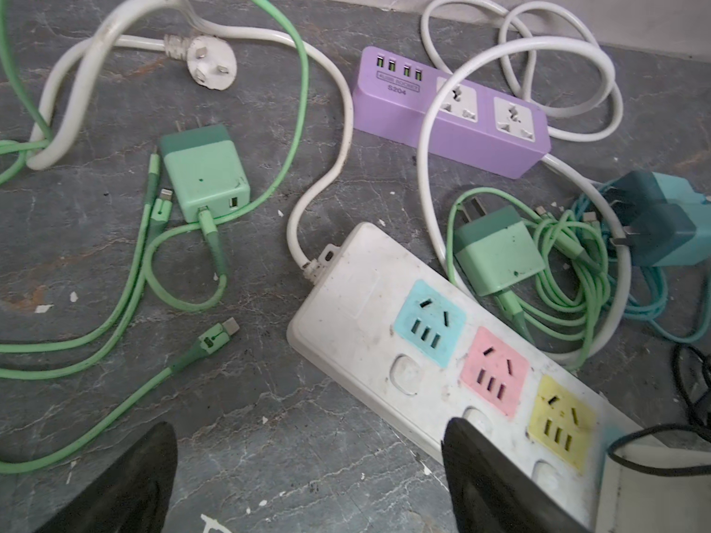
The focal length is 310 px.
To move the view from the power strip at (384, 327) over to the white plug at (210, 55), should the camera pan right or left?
Left
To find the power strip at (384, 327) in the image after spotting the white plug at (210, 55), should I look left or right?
Right
